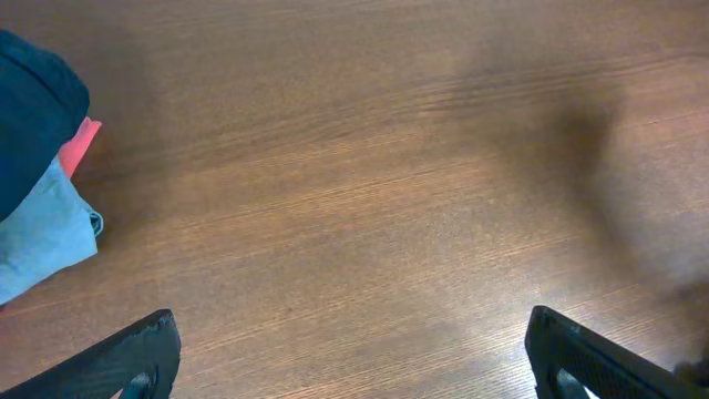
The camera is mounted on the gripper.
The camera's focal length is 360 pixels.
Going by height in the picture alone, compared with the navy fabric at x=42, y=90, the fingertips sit lower.
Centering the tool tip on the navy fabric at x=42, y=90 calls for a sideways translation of 24.7 centimetres to the left.
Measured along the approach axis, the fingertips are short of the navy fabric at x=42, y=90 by 21.9 centimetres.
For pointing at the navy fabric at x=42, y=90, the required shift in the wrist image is up.
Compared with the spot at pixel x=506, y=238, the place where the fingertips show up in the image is lower.
